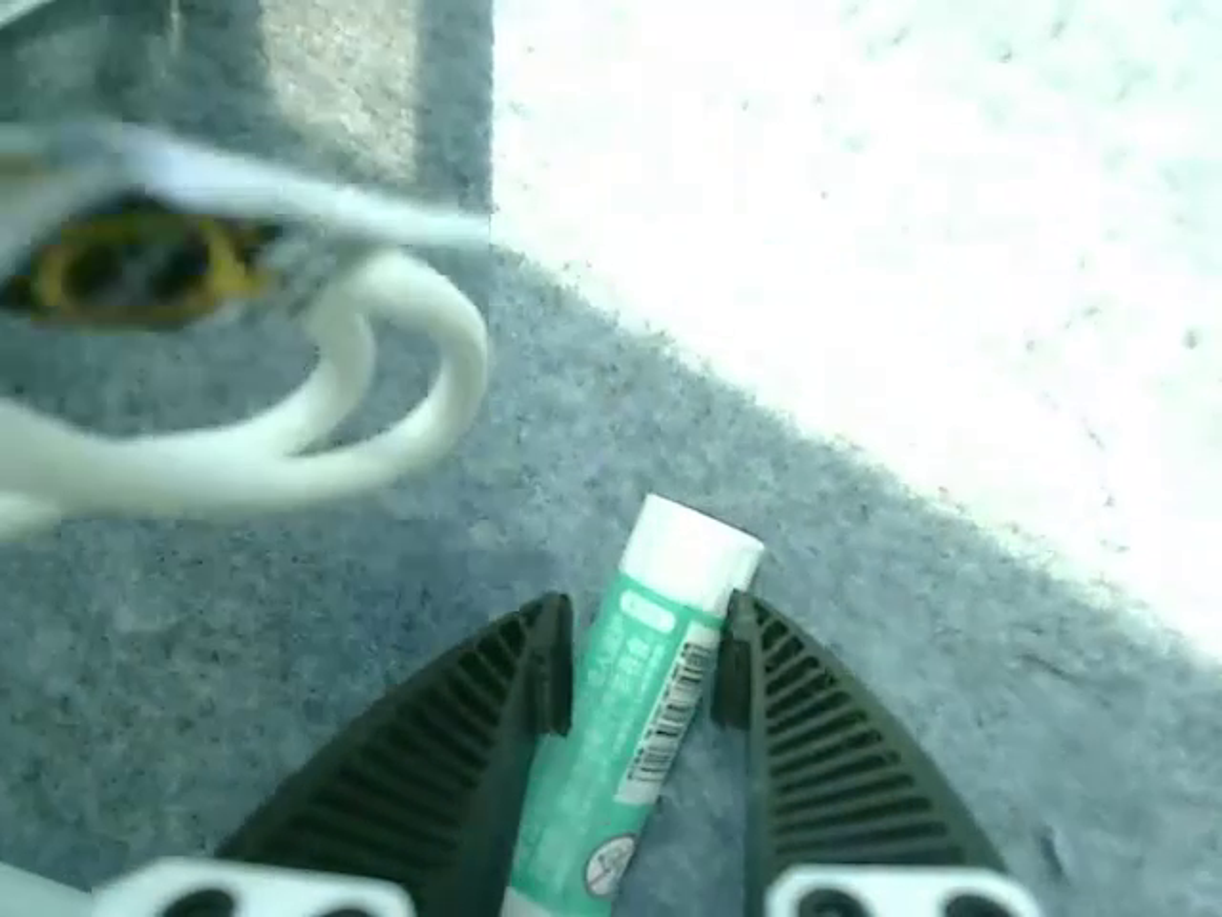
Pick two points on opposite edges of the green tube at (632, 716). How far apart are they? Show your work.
Real size ≈ 1.8 cm
Opposite edges: (576, 692), (683, 738)
Size in pixels = √((683 − 576)² + (738 − 692)²) = 116 px
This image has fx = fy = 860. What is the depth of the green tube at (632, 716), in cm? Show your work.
Distance = focal length × real size / size in pixels = 860 × 1.8 / 116 = 13.3 cm
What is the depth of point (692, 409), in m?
0.145
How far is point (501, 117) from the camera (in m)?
0.157
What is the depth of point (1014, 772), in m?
0.130
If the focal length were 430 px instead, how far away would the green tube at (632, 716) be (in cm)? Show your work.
Distance = focal length × real size / size in pixels = 430 × 1.8 / 116 = 6.7 cm
